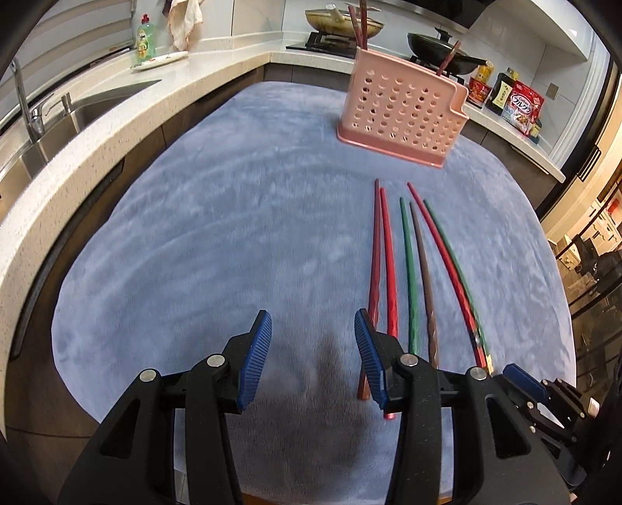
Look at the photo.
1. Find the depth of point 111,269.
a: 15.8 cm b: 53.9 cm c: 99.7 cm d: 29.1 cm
a
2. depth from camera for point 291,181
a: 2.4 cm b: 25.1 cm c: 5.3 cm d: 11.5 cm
b
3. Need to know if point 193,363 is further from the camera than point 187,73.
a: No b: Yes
a
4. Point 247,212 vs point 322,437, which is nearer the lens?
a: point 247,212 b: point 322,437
b
